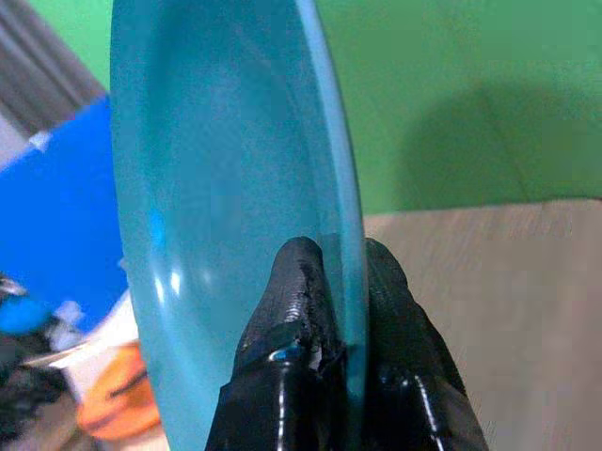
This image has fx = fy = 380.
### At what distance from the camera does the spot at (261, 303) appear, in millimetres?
73 millimetres

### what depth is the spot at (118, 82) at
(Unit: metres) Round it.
0.18 metres

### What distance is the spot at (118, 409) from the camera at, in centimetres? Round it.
42 centimetres

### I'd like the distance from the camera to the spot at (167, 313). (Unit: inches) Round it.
8 inches

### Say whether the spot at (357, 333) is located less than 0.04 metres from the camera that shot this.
no

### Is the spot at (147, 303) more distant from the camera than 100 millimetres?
yes

